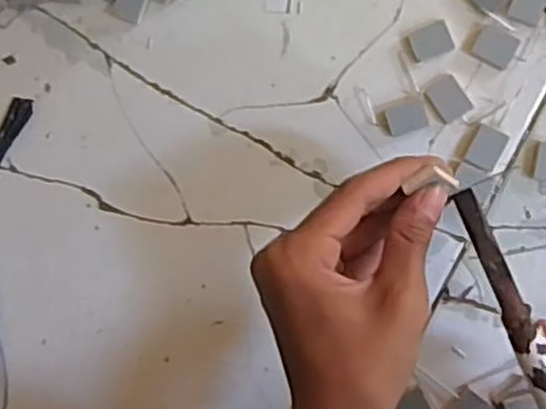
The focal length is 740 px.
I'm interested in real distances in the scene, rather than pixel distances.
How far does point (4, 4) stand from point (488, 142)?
322mm

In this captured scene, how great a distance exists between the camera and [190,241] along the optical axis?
1.577 ft

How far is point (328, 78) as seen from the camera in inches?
18.03

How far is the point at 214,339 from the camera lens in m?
0.482

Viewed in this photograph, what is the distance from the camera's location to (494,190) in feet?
1.470

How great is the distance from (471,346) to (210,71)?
0.239 meters

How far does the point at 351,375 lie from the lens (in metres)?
0.322

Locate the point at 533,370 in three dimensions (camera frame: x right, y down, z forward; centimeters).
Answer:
(11.8, 7.5, 33.4)

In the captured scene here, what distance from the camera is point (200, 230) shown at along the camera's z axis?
0.479 meters

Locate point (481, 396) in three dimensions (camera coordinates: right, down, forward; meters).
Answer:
(0.129, 0.118, 0.454)

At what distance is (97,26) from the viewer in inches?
18.78

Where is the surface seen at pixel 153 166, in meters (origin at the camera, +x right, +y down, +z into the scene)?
(-0.077, -0.025, 0.480)

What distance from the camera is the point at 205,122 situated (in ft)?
1.548

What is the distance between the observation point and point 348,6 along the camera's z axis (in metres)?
0.453

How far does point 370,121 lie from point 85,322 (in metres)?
0.230
